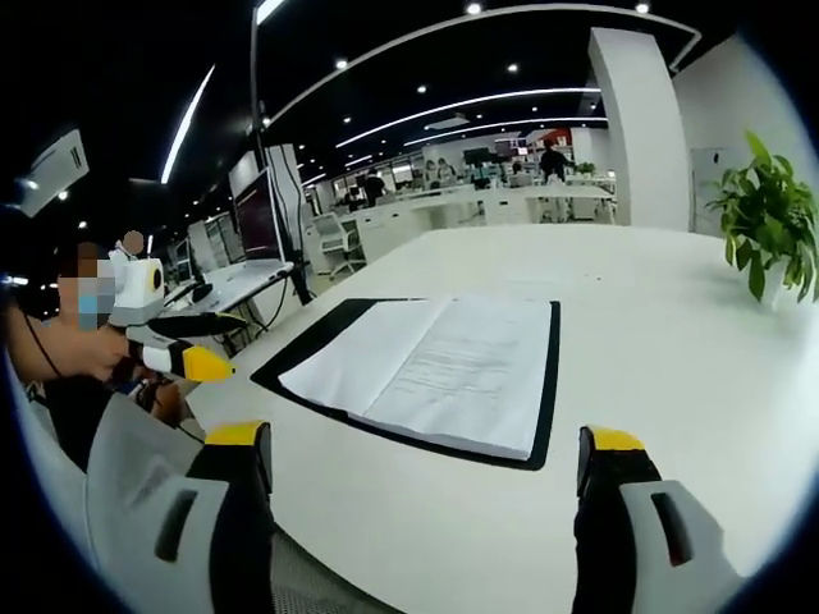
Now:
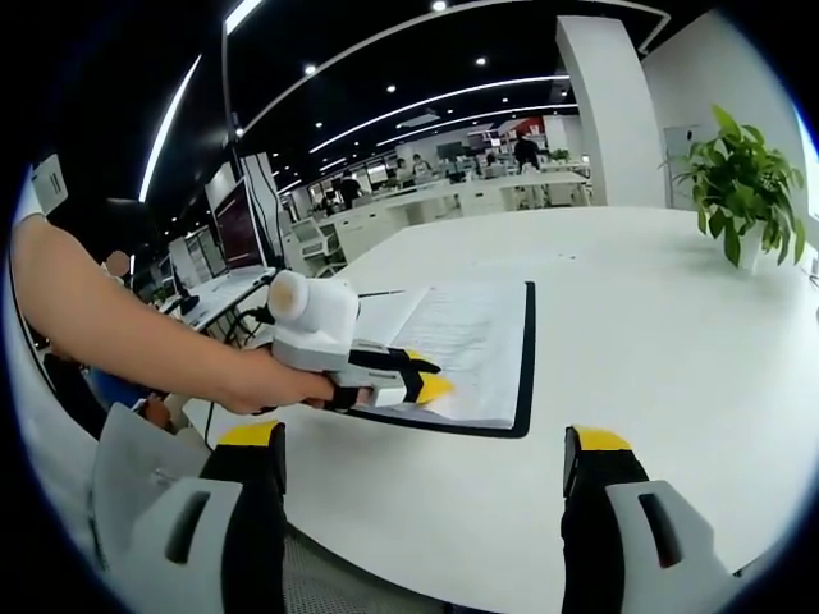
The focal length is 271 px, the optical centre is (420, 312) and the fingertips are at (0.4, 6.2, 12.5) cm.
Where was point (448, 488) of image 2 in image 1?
[458, 515]
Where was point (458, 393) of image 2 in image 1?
[476, 415]
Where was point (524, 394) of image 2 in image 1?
[543, 422]
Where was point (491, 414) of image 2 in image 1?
[509, 442]
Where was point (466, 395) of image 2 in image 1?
[484, 419]
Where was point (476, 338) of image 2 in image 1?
[499, 359]
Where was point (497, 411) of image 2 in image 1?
[515, 439]
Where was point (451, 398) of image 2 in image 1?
[468, 420]
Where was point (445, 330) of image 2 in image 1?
[467, 346]
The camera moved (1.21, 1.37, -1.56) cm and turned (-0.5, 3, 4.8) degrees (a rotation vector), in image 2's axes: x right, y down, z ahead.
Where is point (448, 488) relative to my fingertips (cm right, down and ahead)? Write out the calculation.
In image 1: (458, 515)
Lens distortion: too large to triangulate
Depth ≈ 19.6 cm
Right of the camera ≈ 2.4 cm
Down from the camera ≈ 15.0 cm
Offset = (right, down, depth) - fingertips = (2.4, 15.0, 19.6) - (0.4, 6.2, 12.5) = (2.0, 8.8, 7.1) cm
Between the fingers? no
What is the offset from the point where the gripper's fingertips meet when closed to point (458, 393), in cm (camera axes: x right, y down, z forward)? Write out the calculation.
In image 1: (476, 415)
Lens distortion: too large to triangulate
Depth ≈ 27.4 cm
Right of the camera ≈ 4.0 cm
Down from the camera ≈ 8.5 cm
Offset = (right, down, depth) - fingertips = (4.0, 8.5, 27.4) - (0.4, 6.2, 12.5) = (3.6, 2.3, 14.9) cm
Between the fingers? no
